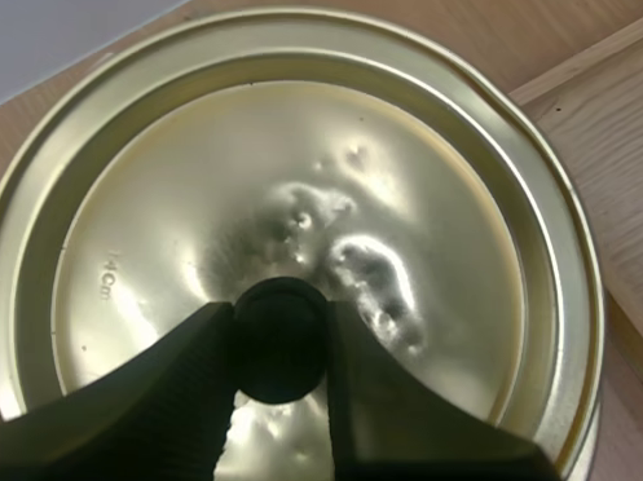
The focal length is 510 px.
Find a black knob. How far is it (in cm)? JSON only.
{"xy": [280, 343], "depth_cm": 11.8}
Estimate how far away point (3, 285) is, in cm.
13.7
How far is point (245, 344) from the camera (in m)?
0.119
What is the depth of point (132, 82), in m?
0.144
